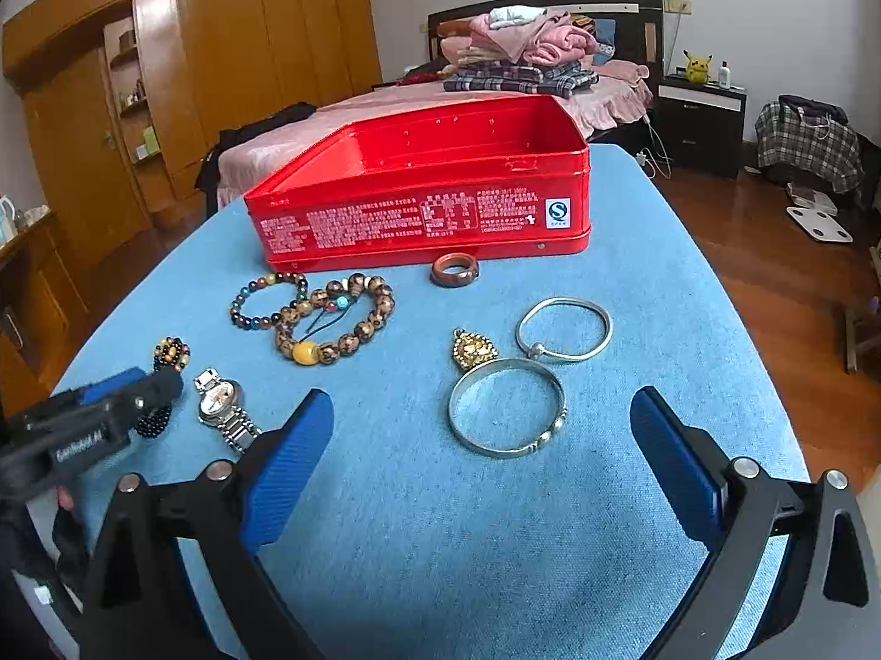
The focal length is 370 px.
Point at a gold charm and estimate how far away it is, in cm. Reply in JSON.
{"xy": [473, 348], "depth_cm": 17.3}
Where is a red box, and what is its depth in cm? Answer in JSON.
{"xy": [483, 178], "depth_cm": 20.9}
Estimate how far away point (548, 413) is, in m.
0.145
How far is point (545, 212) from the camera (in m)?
0.219
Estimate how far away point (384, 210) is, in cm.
22.5
